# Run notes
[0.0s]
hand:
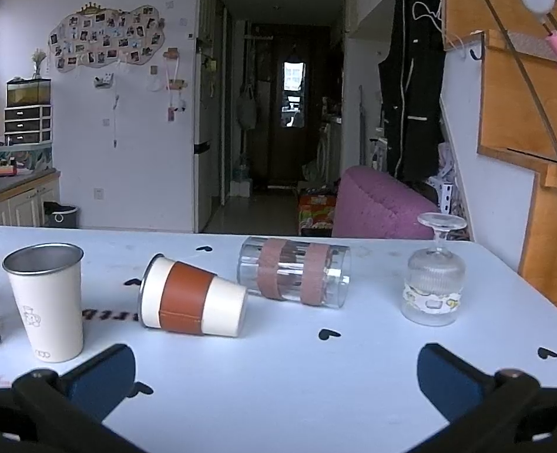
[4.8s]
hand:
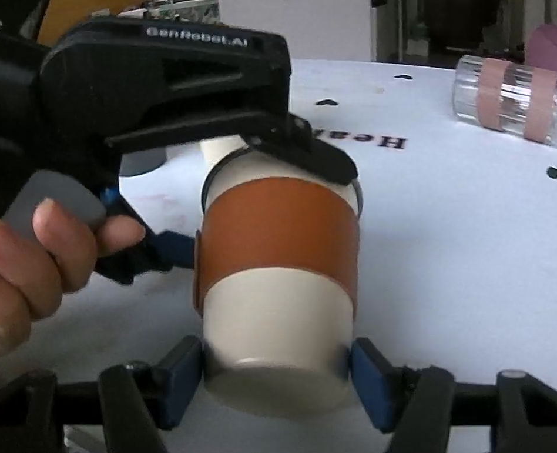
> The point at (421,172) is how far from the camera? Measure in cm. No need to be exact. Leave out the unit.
35
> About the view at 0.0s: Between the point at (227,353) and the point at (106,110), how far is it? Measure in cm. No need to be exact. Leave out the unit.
283
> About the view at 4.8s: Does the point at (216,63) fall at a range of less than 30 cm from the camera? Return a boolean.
true
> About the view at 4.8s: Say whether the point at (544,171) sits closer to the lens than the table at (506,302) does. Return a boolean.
false
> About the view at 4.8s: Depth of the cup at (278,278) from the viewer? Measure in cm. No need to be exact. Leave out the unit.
13
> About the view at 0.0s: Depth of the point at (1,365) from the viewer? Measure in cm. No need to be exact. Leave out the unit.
36
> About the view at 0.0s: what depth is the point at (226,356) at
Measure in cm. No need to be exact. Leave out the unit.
41
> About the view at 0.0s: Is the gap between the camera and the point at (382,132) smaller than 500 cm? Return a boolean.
true
